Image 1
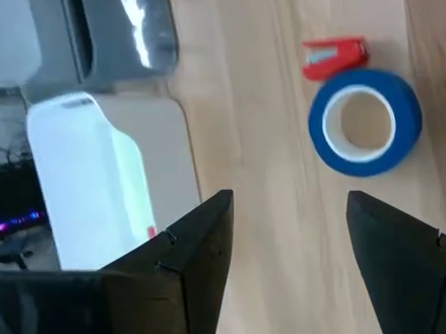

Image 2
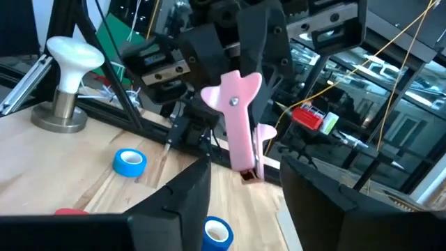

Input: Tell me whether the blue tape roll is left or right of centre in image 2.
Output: left
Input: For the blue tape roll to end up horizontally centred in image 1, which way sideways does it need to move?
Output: left
